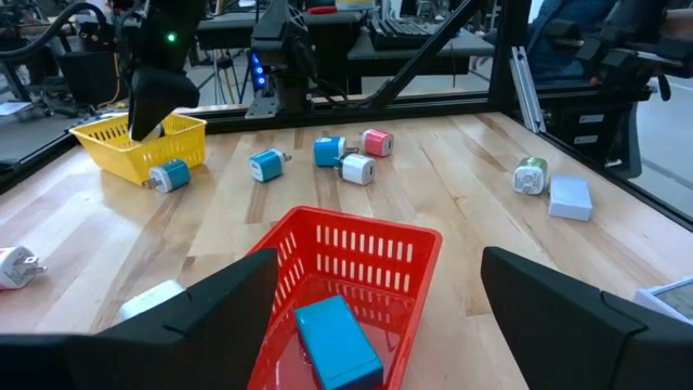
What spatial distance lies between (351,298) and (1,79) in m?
5.031

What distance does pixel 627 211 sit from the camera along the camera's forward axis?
34.1 cm

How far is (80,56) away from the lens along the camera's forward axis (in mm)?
3502

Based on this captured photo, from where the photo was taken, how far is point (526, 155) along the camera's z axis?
1.522 ft

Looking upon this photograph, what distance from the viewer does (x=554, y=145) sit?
1.585ft

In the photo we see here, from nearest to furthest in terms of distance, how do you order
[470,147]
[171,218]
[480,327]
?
[480,327] → [171,218] → [470,147]

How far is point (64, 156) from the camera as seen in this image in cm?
52.7

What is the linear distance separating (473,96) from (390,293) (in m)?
0.490

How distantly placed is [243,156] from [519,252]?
1.229 ft

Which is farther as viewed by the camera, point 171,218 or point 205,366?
point 171,218

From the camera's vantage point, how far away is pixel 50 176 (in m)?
0.470

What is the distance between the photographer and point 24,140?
306.2 cm

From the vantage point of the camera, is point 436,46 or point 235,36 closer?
point 436,46

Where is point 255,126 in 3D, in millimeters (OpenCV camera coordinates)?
(-159, -121, 588)

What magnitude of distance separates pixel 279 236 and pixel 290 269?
30 mm

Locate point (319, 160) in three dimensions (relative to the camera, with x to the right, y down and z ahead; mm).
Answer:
(-38, -48, 452)

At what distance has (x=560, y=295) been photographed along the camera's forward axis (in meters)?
0.072
